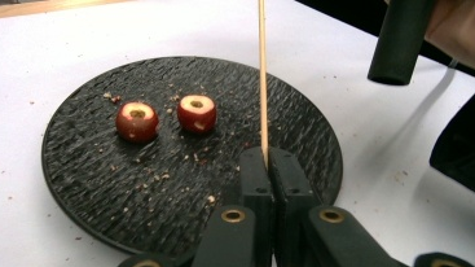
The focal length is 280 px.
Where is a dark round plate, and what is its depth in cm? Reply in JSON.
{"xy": [135, 191], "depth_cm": 17.3}
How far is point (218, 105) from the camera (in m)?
0.251
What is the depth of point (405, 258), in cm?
18.2
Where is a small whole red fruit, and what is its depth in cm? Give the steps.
Pixel: (137, 119)
Edge pixels: (115, 123), (158, 123)
Size in pixels = 158 − 115 = 43 px
Physical size ≈ 2.9 cm
Distance = focal length × physical size ÷ size in pixels = 280 × 2.9 ÷ 43 = 18.9 cm
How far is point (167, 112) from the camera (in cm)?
23.4
